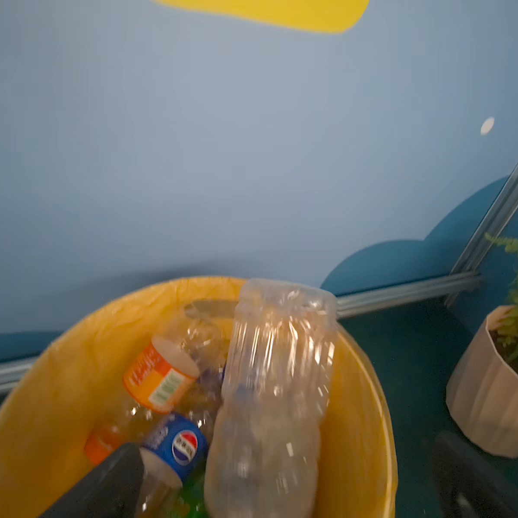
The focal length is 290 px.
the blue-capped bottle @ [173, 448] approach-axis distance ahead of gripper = 0.12 m
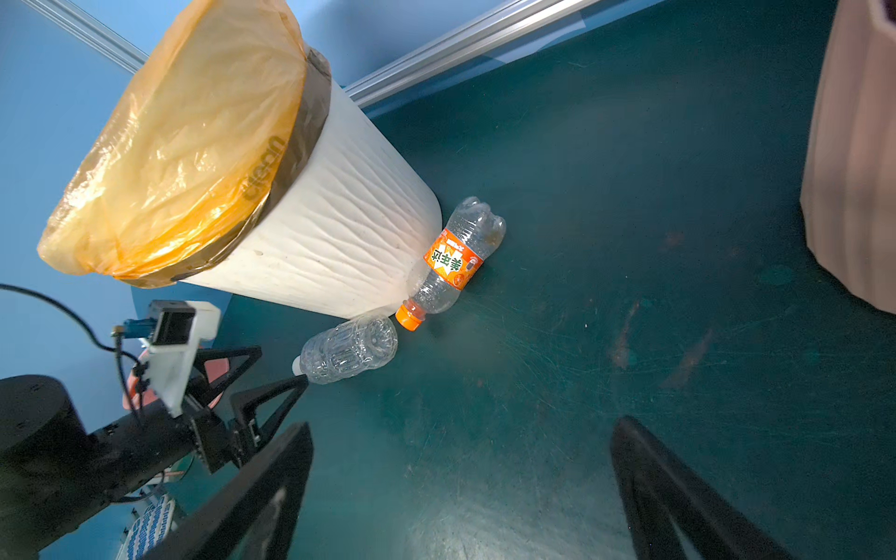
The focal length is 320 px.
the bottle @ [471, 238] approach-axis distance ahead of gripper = 0.25 m
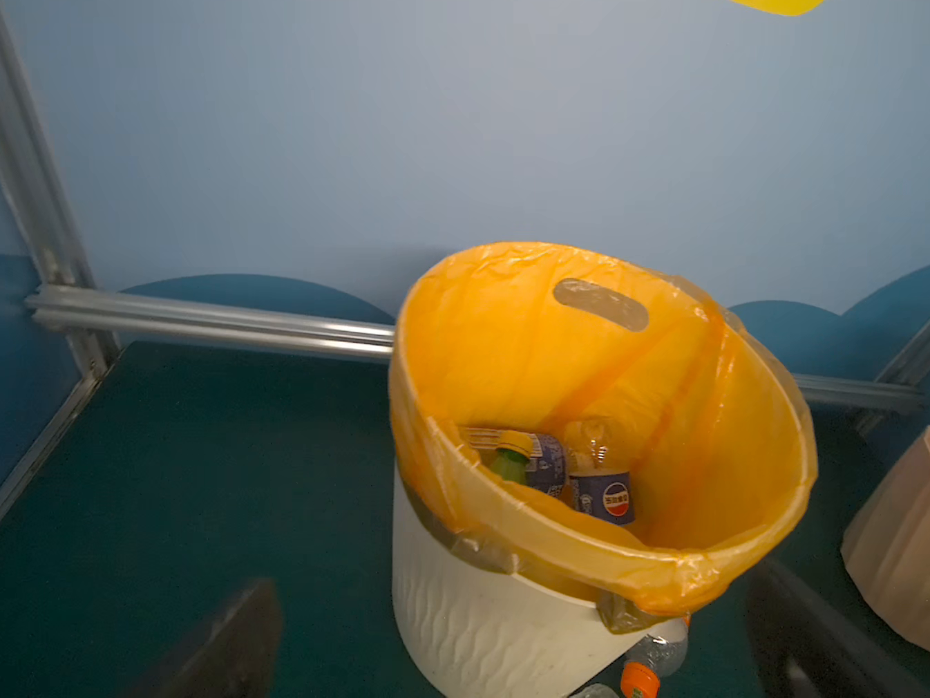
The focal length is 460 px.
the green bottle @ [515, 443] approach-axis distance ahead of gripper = 0.27 m
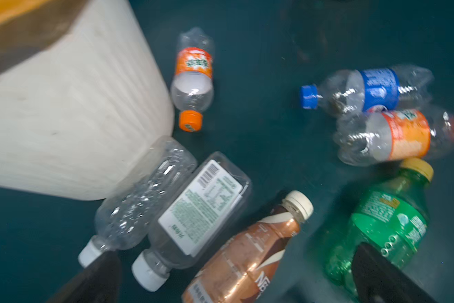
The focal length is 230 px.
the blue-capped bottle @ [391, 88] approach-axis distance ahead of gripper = 0.21 m
